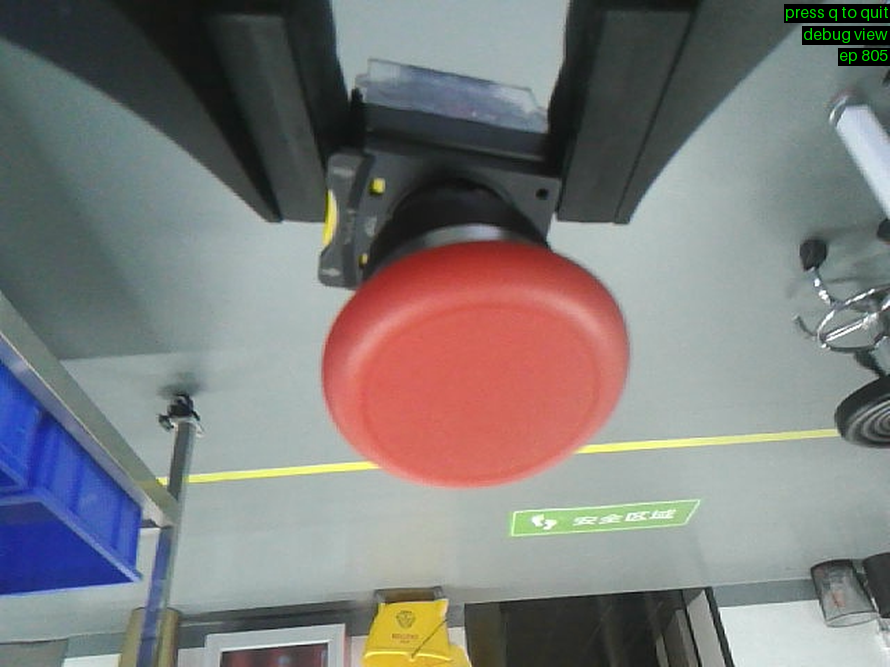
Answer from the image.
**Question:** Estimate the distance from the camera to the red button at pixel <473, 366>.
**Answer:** Its depth is about 3.5 inches.

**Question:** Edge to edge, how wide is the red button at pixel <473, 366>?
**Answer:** About 1.6 inches, judging by the image.

